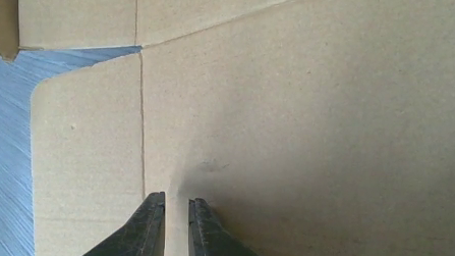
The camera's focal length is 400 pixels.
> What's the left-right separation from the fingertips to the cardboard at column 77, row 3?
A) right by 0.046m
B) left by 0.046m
B
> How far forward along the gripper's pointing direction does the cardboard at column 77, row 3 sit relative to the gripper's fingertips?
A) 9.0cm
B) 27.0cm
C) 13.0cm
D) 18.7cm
A
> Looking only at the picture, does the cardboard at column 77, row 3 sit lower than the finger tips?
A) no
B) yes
A
